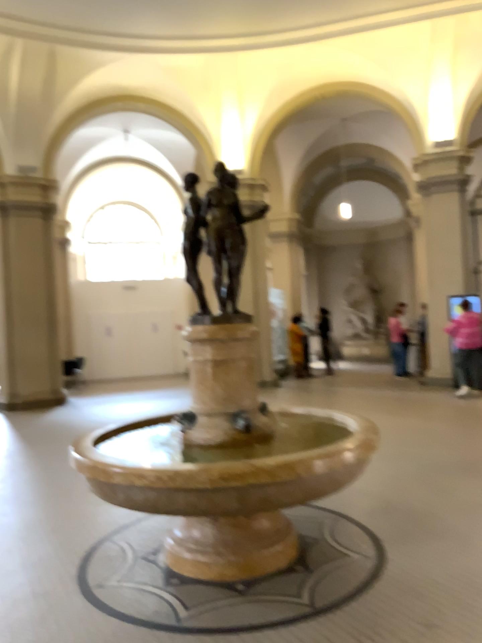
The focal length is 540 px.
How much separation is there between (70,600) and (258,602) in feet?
3.48

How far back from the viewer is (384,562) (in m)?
3.25

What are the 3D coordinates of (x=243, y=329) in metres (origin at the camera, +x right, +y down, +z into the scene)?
(0.01, 0.06, 3.45)

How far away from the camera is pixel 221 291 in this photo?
11.7ft

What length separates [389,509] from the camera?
13.5ft

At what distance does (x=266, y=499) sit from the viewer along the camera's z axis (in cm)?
272

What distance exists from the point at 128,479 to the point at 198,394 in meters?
0.83

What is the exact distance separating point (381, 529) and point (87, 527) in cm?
216

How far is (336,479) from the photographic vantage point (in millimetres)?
2844

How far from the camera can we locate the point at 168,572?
328 centimetres

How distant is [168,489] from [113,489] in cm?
38

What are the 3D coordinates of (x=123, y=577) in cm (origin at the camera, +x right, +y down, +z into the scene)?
(-71, 155, 326)

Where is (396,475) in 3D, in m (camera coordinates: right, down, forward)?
(1.38, 1.39, 4.85)

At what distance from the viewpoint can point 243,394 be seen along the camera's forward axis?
11.4ft

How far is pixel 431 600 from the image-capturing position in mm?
2822

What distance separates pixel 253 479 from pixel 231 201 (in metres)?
1.74

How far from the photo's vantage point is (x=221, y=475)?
2666mm
